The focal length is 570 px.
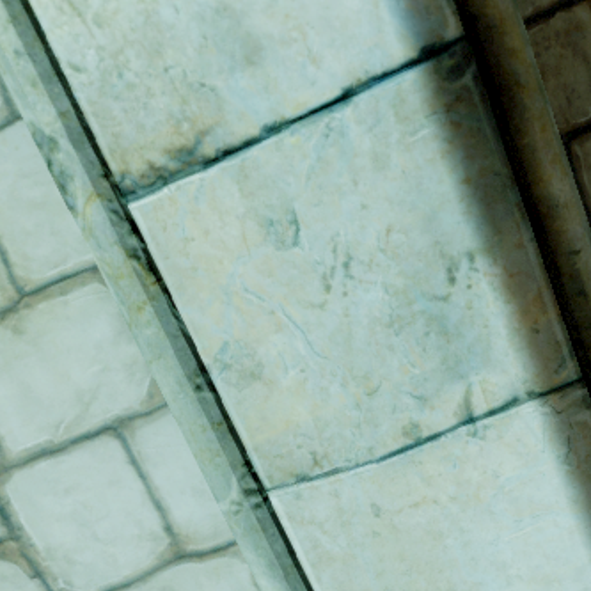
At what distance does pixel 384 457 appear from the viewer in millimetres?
965

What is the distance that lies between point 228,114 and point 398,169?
0.27m

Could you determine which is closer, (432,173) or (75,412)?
(432,173)

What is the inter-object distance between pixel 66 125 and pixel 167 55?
18 cm

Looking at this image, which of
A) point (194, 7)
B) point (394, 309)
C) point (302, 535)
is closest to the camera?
point (194, 7)

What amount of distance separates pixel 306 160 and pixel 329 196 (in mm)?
64

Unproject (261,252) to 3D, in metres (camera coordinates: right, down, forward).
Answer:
(-0.05, -0.07, 0.88)

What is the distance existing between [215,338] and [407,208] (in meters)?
0.36

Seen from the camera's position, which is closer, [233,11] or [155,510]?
[233,11]

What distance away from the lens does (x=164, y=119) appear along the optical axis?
2.73 ft

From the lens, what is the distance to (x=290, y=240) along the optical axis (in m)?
0.88

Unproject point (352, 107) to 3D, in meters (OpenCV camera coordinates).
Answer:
(0.08, -0.28, 0.84)

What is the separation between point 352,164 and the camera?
33.8 inches

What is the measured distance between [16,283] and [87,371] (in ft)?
0.80

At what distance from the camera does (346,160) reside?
86cm

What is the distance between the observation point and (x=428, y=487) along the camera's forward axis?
98 centimetres

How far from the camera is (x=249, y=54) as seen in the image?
2.69 feet

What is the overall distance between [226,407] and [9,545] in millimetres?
787

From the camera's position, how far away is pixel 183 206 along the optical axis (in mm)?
860

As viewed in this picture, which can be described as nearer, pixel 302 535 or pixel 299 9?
pixel 299 9

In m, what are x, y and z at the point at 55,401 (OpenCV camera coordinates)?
(-0.54, 0.24, 1.26)

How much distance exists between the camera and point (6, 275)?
3.93 ft

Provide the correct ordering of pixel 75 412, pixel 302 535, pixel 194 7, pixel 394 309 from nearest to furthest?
pixel 194 7 < pixel 394 309 < pixel 302 535 < pixel 75 412
